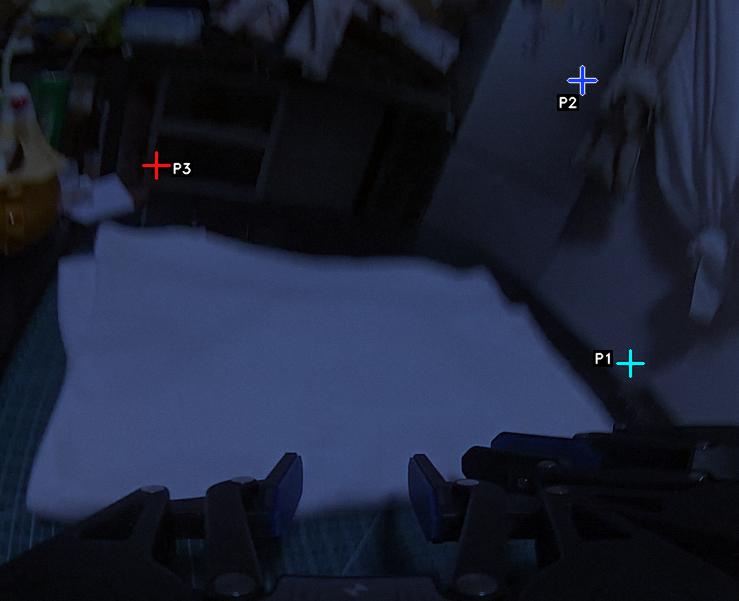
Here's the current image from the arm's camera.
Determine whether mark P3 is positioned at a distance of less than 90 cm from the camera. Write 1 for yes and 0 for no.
0
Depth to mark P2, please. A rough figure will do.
103 cm
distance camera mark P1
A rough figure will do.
106 cm
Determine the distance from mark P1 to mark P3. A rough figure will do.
166 cm
